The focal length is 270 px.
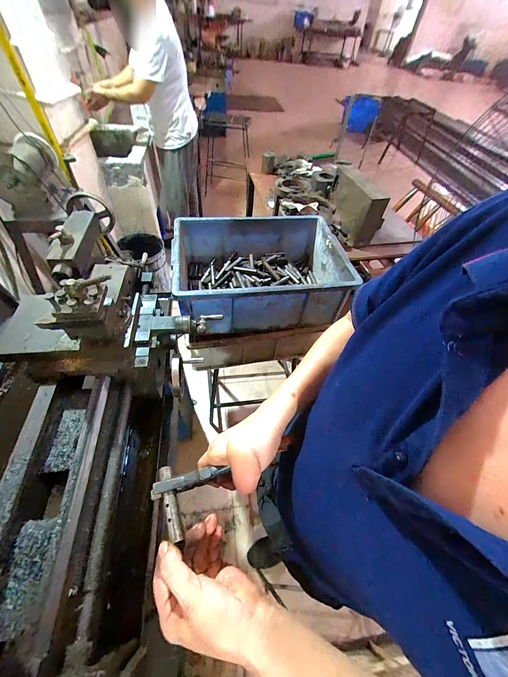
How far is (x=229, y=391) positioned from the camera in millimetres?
1548

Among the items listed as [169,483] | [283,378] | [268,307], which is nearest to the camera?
[169,483]

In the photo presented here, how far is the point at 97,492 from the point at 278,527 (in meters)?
0.296

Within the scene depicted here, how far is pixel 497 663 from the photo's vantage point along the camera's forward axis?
13.9 centimetres

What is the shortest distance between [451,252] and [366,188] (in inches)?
41.32

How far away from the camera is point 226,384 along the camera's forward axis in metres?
1.564

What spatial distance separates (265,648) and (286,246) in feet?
3.108

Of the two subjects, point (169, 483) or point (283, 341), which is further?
point (283, 341)

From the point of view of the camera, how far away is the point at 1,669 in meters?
0.292

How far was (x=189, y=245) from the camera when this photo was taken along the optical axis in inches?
36.80

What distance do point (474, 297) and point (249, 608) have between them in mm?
307

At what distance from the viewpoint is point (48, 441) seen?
1.547 feet

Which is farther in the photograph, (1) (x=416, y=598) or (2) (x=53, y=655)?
(2) (x=53, y=655)

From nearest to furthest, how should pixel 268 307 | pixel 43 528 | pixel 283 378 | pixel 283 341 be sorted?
pixel 43 528 < pixel 268 307 < pixel 283 341 < pixel 283 378

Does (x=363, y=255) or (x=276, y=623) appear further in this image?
(x=363, y=255)

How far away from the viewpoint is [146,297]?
629 mm

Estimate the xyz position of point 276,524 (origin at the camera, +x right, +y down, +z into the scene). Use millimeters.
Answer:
(36, 296, 427)

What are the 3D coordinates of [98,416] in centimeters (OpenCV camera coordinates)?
(-27.3, 13.8, 47.1)

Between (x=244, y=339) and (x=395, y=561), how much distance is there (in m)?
0.661

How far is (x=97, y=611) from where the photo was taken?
0.450 m

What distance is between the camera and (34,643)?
0.975ft

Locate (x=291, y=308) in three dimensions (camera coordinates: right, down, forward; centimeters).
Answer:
(10.5, -8.2, 74.4)

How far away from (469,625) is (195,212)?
2458 millimetres
